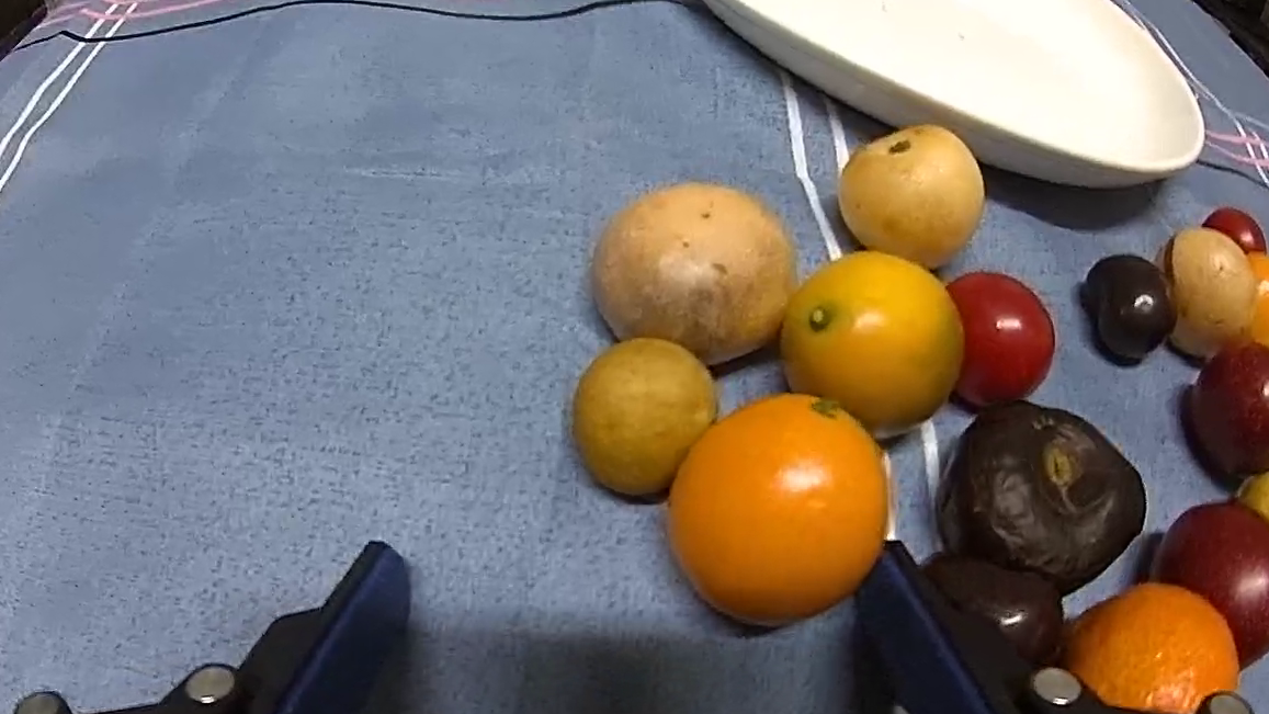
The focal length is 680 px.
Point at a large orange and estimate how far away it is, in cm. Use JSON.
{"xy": [781, 495], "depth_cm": 9.8}
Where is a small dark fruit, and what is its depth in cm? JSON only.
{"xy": [1128, 302], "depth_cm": 15.1}
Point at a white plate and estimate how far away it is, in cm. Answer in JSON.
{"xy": [903, 4], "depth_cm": 26.2}
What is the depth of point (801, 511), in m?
0.097
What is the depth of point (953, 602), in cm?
10.2
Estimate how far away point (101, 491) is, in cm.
11.7
